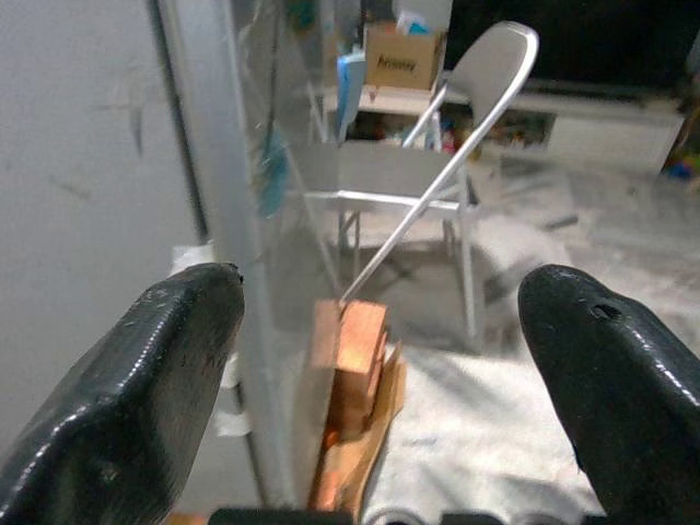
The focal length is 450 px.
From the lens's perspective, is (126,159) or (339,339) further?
(339,339)

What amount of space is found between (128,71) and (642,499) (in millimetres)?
305

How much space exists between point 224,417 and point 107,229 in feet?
0.749

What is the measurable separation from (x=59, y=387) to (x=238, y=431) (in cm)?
45.0

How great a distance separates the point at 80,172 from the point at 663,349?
347 millimetres

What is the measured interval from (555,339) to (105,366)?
3.08 inches

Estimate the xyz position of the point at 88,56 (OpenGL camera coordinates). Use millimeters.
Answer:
(-157, 122, -262)

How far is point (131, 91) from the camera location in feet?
0.888

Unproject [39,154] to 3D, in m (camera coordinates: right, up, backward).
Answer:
(-0.217, 0.074, -0.306)

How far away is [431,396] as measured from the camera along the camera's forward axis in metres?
1.036

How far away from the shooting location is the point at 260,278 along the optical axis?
1.191 ft

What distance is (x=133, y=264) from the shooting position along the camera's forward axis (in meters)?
0.351

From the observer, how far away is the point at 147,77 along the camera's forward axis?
26.5cm

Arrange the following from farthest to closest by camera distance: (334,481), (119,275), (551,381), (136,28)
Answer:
(334,481) → (119,275) → (136,28) → (551,381)

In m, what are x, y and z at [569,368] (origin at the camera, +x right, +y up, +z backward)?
(0.039, -0.019, -0.080)

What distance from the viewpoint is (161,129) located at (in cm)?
28.3

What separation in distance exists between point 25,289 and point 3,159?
131 mm

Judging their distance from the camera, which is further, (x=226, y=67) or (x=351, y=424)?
(x=351, y=424)

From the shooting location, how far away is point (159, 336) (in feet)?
0.217

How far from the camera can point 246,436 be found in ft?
1.573

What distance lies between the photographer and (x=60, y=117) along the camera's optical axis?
0.287 m

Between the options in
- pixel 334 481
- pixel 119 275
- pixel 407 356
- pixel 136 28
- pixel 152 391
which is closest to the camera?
pixel 152 391

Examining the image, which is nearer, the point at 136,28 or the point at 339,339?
the point at 136,28
